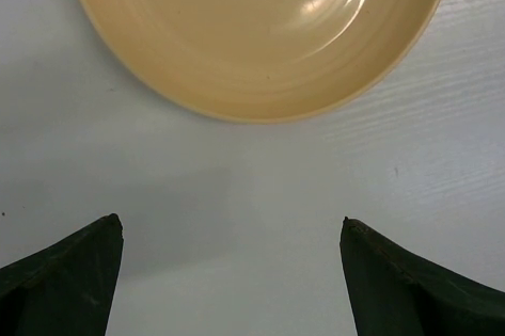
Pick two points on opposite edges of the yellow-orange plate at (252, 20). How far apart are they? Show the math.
Physical span ~ 17.5 cm
Edges: (92, 21), (428, 21)
Apparent span = 428 - 92 = 336 px
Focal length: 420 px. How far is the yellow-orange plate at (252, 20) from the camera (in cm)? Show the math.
Distance = focal length * physical span / apparent span = 420 * 17.5 / 336 = 21.9 cm
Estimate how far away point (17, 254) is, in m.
0.273
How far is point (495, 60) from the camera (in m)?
0.253
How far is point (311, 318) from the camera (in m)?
0.301
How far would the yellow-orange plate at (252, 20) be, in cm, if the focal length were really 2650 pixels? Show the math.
Distance = focal length * physical span / apparent span = 2650 * 17.5 / 336 = 138.0 cm
